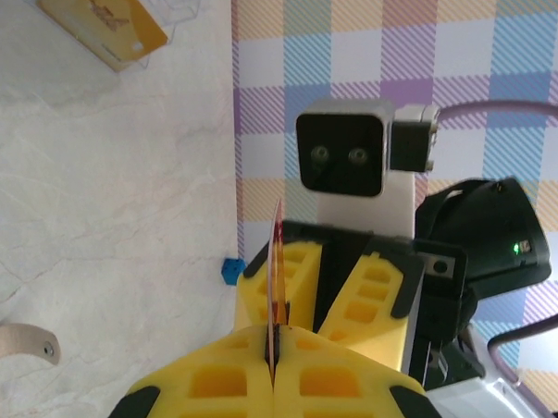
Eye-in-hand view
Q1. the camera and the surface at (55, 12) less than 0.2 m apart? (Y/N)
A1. N

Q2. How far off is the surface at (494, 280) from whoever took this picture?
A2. ~0.238 m

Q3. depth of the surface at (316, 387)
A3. ~0.070 m

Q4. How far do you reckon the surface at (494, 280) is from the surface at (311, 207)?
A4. ~0.477 m

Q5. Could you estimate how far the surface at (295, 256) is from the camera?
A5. ~0.162 m

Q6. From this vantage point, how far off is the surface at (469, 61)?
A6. ~0.602 m

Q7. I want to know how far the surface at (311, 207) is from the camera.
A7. ~0.706 m

